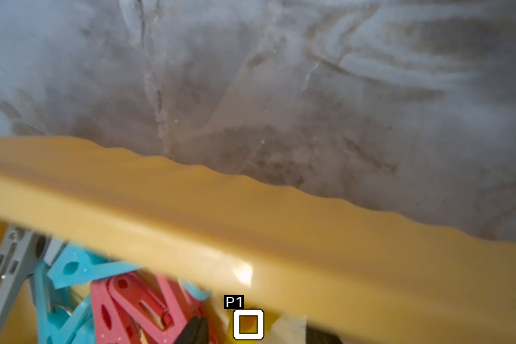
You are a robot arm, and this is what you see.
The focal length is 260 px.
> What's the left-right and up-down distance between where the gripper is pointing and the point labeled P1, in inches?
Left by 0.2 inches, up by 0.2 inches.
